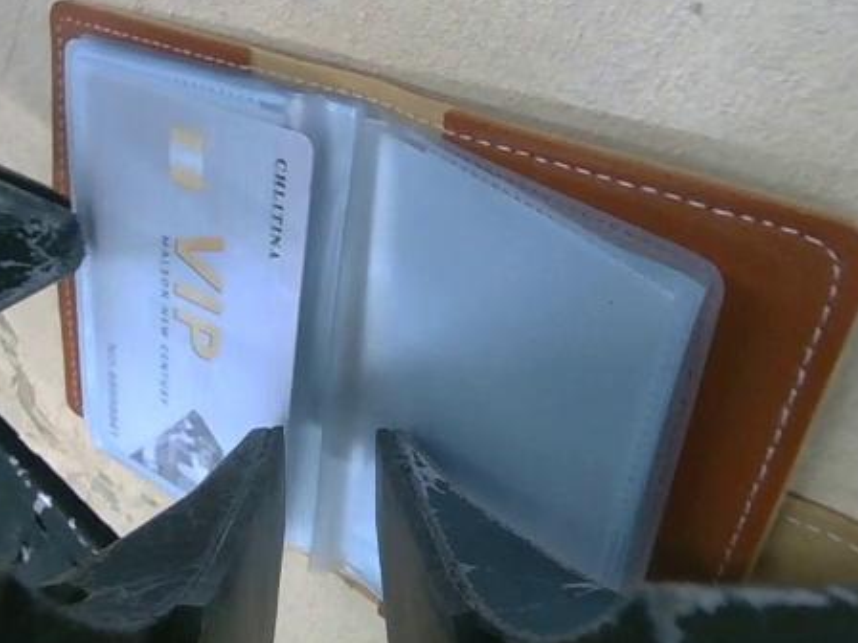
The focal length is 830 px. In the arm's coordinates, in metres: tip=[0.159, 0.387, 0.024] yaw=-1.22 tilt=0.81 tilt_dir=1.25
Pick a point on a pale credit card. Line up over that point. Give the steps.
Pale credit card: at (188, 171)
Going straight down, the gripper lands at: (347, 442)
Error right in the image: about -0.032 m
Error up in the image: about 0.048 m
Image right, in the arm's axes = (cos(yaw), sin(yaw)) = (cos(-1.22), sin(-1.22)) = (0.344, -0.939)
Image up, in the arm's axes = (-sin(yaw), cos(yaw)) = (0.939, 0.344)
Move = error right * image right + error up * image up = -0.032 * (0.344, -0.939) + 0.048 * (0.939, 0.344) = (0.034, 0.047) m
Goal = tip + move = (0.159, 0.387) + (0.034, 0.047) = (0.193, 0.434) m
Distance to move = sqrt(0.034^2 + 0.047^2) = 0.058 m
Already lined up (within 0.02 m)? 0.058 >= 0.02, so no
